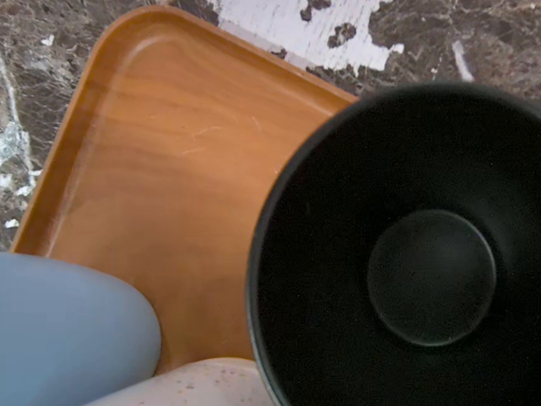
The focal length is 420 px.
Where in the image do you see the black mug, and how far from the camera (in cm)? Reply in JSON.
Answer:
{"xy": [432, 281], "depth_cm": 16.3}

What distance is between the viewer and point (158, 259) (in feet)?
0.76

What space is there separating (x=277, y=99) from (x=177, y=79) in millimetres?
53

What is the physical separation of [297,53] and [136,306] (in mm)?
137

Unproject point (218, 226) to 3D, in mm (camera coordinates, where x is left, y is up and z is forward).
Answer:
(23, -12, 221)

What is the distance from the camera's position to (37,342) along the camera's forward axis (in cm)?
15.5

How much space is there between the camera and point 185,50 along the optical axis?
0.780 ft

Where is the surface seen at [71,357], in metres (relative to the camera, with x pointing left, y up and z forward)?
(0.067, -0.052, 0.166)

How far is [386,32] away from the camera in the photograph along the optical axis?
8.12 inches

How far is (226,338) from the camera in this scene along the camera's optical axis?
21.3 centimetres

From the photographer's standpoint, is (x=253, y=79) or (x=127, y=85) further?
(x=127, y=85)

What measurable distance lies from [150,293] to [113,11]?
0.14m

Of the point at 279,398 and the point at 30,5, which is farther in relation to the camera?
the point at 30,5

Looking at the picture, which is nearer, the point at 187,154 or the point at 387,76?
the point at 387,76

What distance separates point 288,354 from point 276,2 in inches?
6.93

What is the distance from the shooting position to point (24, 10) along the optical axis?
278mm

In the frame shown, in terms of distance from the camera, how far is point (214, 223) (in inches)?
8.75

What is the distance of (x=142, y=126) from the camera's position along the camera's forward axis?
0.24 metres
